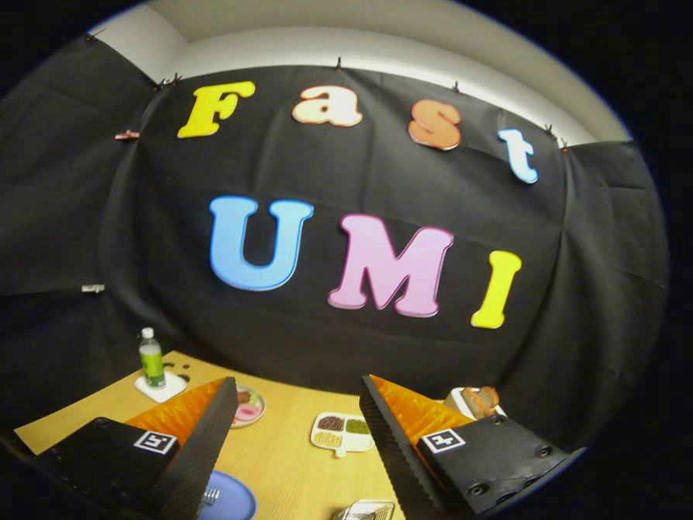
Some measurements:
front-most of point column 265, row 206, point column 249, row 432:
Point column 249, row 432.
point column 240, row 236 depth value:
733 millimetres.
point column 512, row 315 vs point column 151, row 389 nearer:
Point column 151, row 389.
